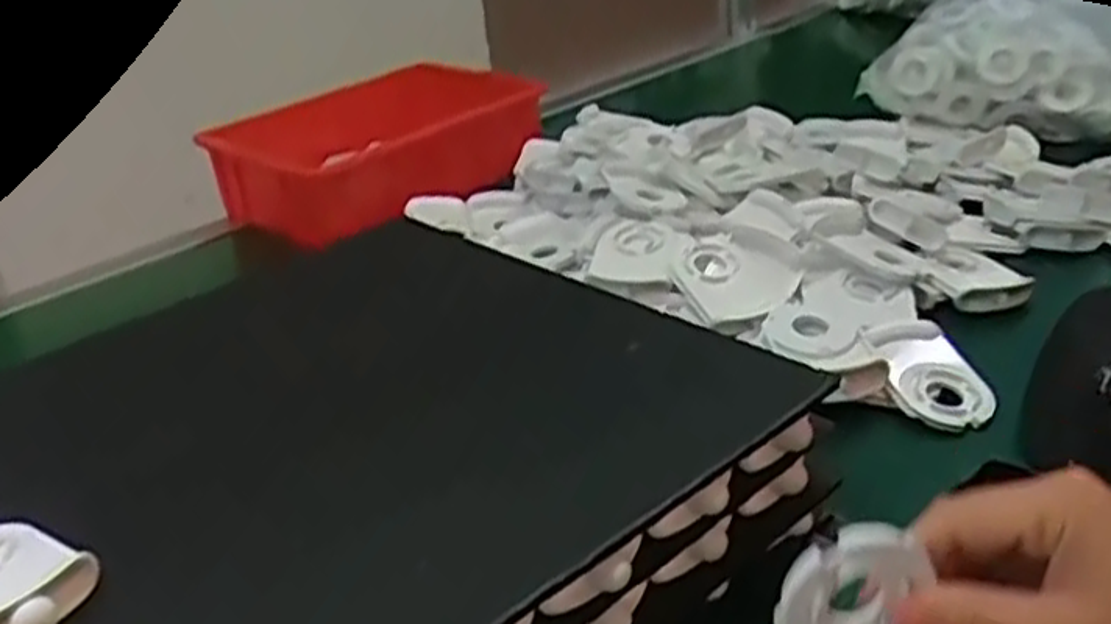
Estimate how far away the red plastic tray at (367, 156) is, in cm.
104.0
